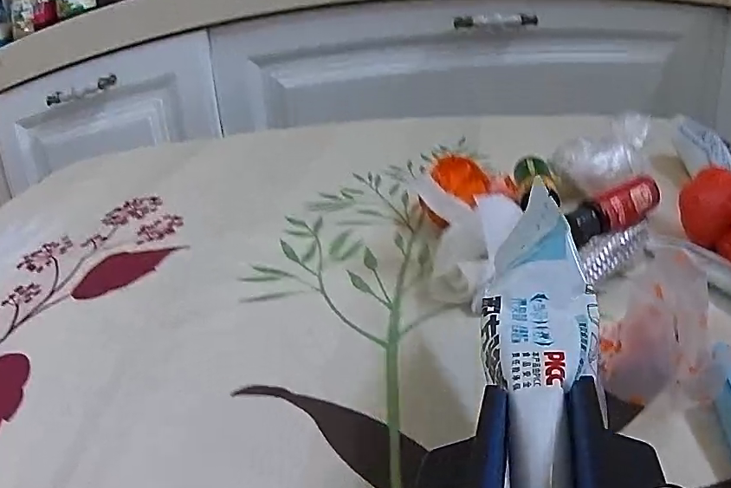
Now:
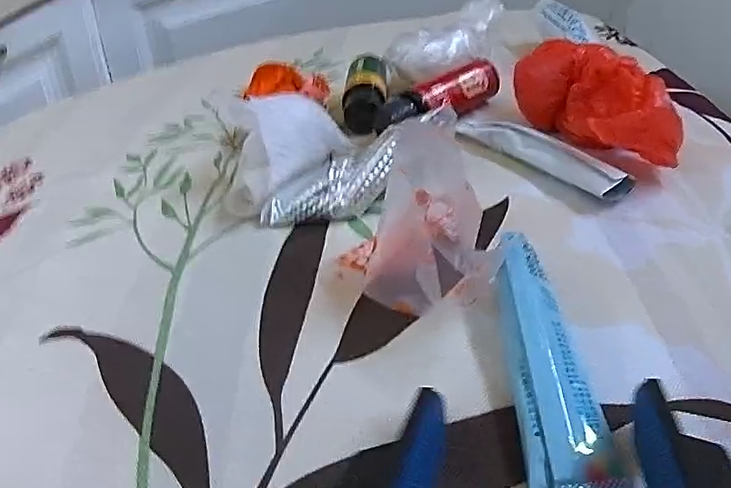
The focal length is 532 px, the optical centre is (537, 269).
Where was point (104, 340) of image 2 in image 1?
[319, 404]
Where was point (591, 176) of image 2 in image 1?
out of view
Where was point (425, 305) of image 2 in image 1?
[651, 399]
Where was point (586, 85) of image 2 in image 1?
out of view
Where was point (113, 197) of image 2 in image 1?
[284, 258]
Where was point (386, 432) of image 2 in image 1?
out of view
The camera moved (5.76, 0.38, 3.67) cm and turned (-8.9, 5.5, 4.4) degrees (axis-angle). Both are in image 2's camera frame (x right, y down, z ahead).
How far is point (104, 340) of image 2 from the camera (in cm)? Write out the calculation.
In image 1: (319, 404)
Lens distortion: too large to triangulate
Depth ≈ 13.8 cm
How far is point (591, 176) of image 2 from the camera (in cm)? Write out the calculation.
In image 1: out of view, so can't triangulate
Depth ≈ 19.7 cm
